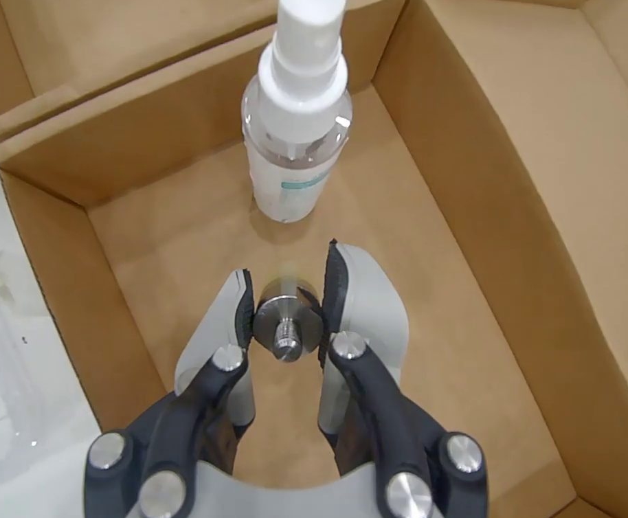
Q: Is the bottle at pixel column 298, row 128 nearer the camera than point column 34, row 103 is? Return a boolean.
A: true
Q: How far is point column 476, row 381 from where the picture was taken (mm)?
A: roughly 208 mm
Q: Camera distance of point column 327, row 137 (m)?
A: roughly 0.113 m
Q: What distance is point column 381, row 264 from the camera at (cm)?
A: roughly 21.1 cm
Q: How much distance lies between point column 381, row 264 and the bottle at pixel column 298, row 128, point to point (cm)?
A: roughly 12.7 cm
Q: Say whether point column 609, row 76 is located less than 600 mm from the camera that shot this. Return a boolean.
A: true
